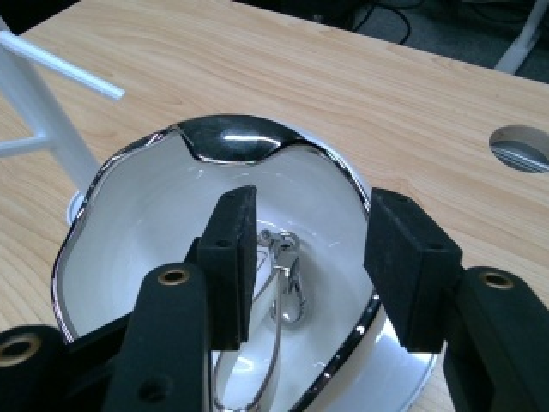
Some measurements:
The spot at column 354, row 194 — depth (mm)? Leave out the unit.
140
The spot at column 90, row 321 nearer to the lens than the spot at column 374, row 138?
yes
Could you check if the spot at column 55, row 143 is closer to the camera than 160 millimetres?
no
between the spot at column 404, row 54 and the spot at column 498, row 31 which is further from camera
spot at column 498, row 31
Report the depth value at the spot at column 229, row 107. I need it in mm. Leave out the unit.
336
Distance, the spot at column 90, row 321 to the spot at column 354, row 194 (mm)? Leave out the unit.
118
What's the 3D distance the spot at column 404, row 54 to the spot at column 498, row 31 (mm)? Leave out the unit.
1443
